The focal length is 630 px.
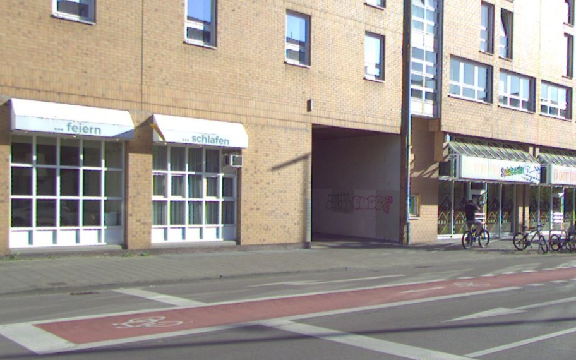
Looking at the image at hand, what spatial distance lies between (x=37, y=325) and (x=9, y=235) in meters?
8.78

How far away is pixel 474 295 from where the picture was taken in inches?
439

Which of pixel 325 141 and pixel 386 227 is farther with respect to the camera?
pixel 325 141

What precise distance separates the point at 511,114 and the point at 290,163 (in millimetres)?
14030

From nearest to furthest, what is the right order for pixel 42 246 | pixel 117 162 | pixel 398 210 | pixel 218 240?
pixel 42 246 → pixel 117 162 → pixel 218 240 → pixel 398 210

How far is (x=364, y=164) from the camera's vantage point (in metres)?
27.1

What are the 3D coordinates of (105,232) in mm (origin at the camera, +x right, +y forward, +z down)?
(-5090, 17716, 1415)

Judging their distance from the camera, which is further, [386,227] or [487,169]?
[487,169]

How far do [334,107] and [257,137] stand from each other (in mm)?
3648

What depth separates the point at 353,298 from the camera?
1078cm

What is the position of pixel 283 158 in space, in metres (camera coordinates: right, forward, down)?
(-0.14, 21.34, -0.70)

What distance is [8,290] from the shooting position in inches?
449

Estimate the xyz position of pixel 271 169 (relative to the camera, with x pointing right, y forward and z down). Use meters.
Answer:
(-0.52, 21.07, -0.33)

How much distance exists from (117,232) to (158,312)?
9.15 meters

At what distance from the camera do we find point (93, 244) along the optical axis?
56.8ft

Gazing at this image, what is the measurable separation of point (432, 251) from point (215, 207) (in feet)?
25.5

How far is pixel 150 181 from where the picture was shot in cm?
1835

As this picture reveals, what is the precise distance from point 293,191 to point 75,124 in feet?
25.7

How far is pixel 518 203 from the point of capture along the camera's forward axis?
32059 millimetres

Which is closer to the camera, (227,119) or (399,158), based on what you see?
(227,119)

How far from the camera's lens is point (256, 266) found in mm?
15661

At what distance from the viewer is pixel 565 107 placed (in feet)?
113

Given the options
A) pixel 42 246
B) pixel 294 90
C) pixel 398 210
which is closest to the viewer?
pixel 42 246
